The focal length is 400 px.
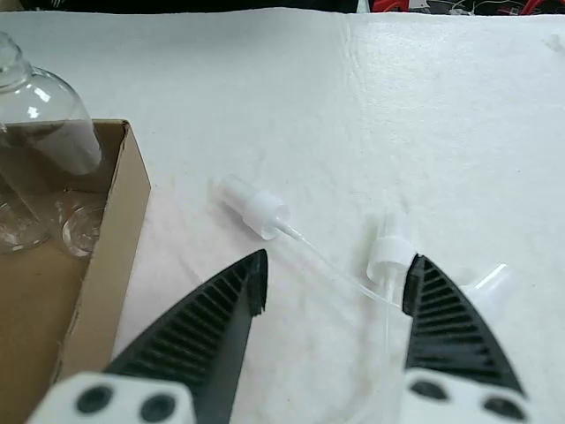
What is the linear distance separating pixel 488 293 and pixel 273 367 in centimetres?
10.9

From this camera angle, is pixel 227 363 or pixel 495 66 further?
pixel 495 66

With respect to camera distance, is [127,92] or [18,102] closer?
[18,102]

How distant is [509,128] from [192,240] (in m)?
0.22

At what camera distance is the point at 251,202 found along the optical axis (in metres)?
0.20

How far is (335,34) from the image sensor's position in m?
0.33

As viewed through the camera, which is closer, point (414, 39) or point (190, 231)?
point (190, 231)

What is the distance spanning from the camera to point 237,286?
0.12 meters

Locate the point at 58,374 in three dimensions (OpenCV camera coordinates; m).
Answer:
(-0.073, 0.056, 0.134)

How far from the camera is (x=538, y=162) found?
250 mm

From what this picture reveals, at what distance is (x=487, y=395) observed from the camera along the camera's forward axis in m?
0.07

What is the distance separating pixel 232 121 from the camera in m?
0.27

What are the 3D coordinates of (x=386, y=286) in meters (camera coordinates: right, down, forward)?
(0.053, 0.039, 0.197)

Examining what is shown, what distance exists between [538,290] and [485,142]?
0.10 meters

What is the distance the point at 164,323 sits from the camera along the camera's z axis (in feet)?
0.31

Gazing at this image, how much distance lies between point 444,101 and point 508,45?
9.3 centimetres

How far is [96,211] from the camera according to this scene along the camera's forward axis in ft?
0.67
